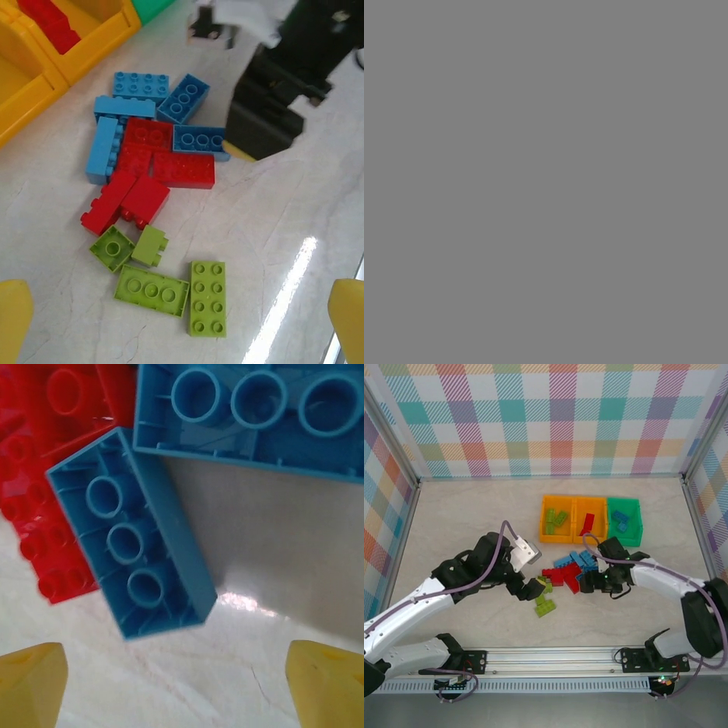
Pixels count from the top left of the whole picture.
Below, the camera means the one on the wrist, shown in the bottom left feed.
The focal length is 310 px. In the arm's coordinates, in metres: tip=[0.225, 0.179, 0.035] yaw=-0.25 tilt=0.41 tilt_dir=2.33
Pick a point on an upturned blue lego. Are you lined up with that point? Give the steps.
Upturned blue lego: at (131, 549)
Where the gripper would land: (201, 614)
Gap right in the image ≈ -0.021 m
Gap up in the image ≈ 0.029 m
Image right, in the arm's axes = (cos(yaw), sin(yaw)) = (cos(-0.25), sin(-0.25)) = (0.969, -0.247)
Image up, in the arm's axes = (-sin(yaw), cos(yaw)) = (0.247, 0.969)
Move = gap right × image right + gap up × image up = -0.021 × (0.969, -0.247) + 0.029 × (0.247, 0.969) = (-0.013, 0.033) m
Target = tip + move = (0.225, 0.179) + (-0.013, 0.033) = (0.212, 0.212) m
Length of the move = √((-0.013)² + 0.033²) = 0.035 m
Lined up (within 0.02 m)? 0.035 ≥ 0.02, so no
